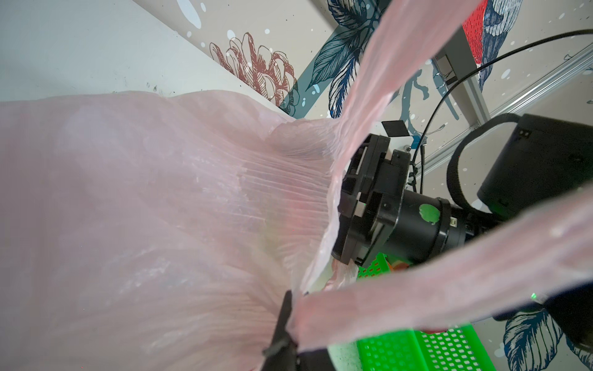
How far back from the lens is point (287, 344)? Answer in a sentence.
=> Point (287, 344) sits 6.5 centimetres from the camera.
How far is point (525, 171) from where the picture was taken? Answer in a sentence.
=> Point (525, 171) appears at a camera distance of 12.4 centimetres.
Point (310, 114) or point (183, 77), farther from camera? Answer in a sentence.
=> Of the two, point (310, 114) and point (183, 77), the farther is point (310, 114).
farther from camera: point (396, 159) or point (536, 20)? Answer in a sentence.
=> Depth comparison of point (396, 159) and point (536, 20): the farther is point (536, 20).
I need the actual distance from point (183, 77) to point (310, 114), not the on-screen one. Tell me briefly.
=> Straight-line distance, point (183, 77) to point (310, 114): 38.1 centimetres.
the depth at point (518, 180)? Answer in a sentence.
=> From where the picture was taken, point (518, 180) is about 12.8 centimetres away.
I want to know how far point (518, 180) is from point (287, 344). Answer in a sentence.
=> distance from point (518, 180) to point (287, 344) is roughly 16.0 centimetres
